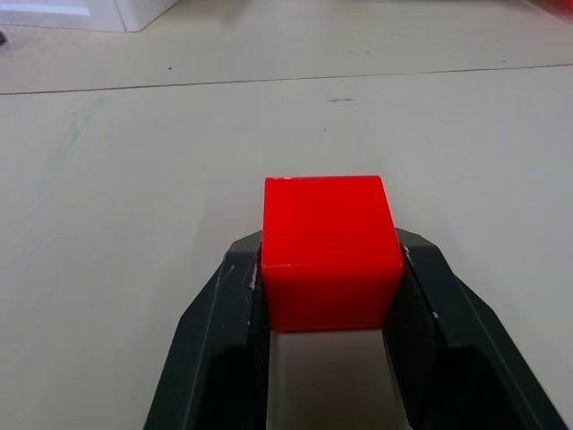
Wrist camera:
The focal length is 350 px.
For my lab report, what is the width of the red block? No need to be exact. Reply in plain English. About 3cm across.
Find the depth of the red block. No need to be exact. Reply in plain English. Approximately 7cm.
